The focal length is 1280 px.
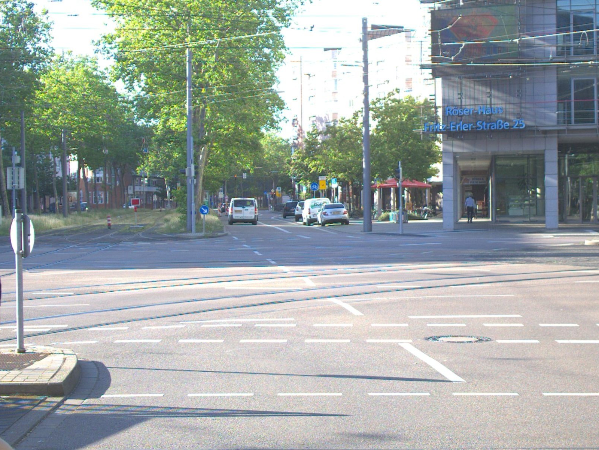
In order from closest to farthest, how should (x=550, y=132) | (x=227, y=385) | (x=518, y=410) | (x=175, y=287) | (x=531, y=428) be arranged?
(x=531, y=428) < (x=518, y=410) < (x=227, y=385) < (x=175, y=287) < (x=550, y=132)

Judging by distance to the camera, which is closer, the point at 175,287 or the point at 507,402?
the point at 507,402

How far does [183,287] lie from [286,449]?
15.7 meters

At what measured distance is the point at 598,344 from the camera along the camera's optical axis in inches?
550

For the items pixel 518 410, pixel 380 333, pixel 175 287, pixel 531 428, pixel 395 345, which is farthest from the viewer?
pixel 175 287

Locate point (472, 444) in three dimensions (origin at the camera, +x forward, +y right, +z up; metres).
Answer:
(8.19, 1.11, -1.39)

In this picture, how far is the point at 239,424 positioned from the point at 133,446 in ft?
3.12

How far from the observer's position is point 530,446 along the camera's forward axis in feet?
27.0

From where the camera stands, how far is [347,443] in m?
8.27

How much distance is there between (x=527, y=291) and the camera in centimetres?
2120

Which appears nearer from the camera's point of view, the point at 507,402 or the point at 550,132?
the point at 507,402

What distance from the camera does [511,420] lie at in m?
9.16

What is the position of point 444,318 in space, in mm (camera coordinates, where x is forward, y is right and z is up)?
(16970, 1918, -1222)

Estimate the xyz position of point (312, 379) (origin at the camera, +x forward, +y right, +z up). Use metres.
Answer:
(11.24, 0.11, -1.34)

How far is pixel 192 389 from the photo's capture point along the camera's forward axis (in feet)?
35.6

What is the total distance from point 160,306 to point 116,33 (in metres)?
53.5

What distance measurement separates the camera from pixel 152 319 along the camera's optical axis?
17607 mm

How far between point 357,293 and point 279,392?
36.8 ft

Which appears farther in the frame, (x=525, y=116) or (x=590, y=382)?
(x=525, y=116)

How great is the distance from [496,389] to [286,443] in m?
2.92

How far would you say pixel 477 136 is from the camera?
64058 millimetres

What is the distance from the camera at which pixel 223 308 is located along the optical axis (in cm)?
1923

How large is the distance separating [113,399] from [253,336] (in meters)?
4.88
